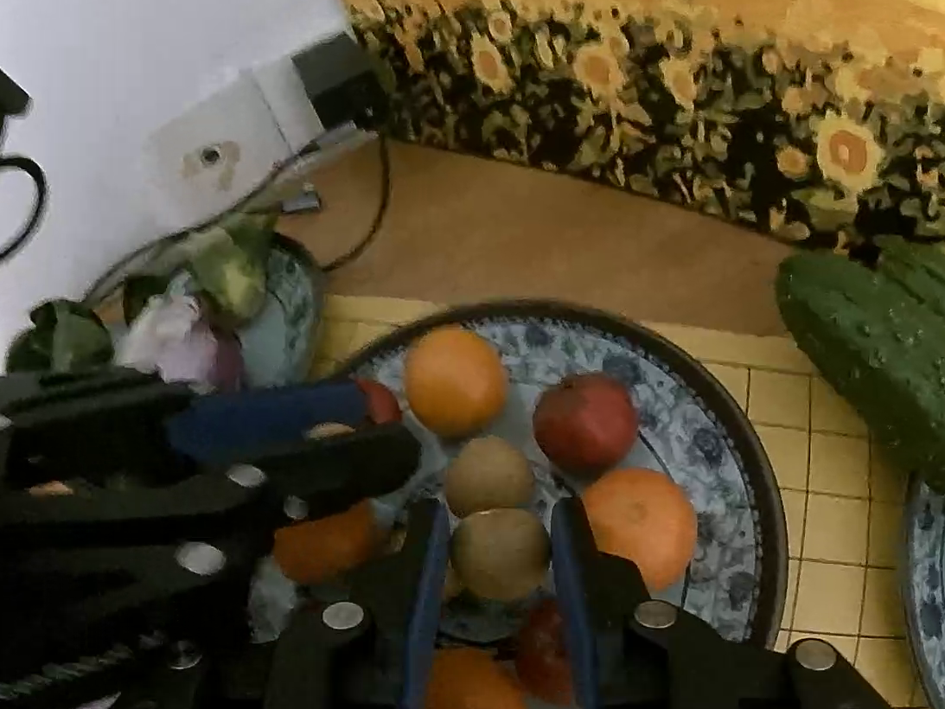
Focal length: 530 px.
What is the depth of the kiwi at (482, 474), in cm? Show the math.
True size ~ 2.6 cm
Edge pixels: (443, 481), (530, 466)
Apparent size = sqrt((530 - 443)**2 + (481 - 466)**2) = 88 px
Distance = focal length * true size / apparent size = 530 * 2.6 / 88 = 15.7 cm
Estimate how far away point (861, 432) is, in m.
0.154
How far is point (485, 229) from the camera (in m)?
0.260
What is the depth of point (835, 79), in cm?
14.0
